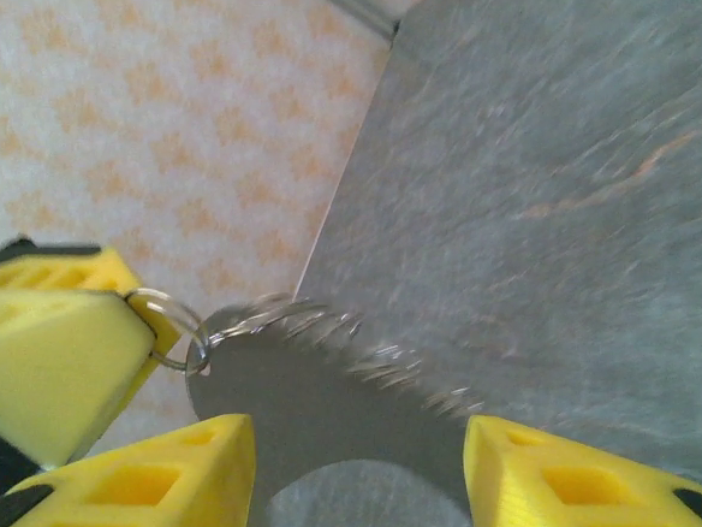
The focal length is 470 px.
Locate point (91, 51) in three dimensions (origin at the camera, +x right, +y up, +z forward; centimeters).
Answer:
(-33.6, 27.5, 60.8)

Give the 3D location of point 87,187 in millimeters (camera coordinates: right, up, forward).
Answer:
(-352, 102, 629)

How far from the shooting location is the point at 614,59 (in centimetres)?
31.7

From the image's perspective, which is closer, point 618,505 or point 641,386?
point 618,505

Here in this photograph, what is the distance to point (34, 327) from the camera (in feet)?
0.32

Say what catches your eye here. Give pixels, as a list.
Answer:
- small wire ring (172, 332)

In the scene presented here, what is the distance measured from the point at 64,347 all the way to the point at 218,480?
0.05m

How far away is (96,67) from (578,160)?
60.1cm

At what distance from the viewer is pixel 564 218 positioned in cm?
30.8

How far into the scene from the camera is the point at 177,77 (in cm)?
65.4

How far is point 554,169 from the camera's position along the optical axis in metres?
0.33

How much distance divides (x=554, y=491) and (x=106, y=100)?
2.308 feet

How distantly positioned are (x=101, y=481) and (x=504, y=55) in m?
0.46

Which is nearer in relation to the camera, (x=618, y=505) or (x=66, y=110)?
(x=618, y=505)

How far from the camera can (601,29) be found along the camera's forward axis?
0.34m

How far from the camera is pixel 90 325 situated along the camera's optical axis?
0.10 meters

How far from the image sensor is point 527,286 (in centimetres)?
31.5

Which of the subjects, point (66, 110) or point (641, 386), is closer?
point (641, 386)
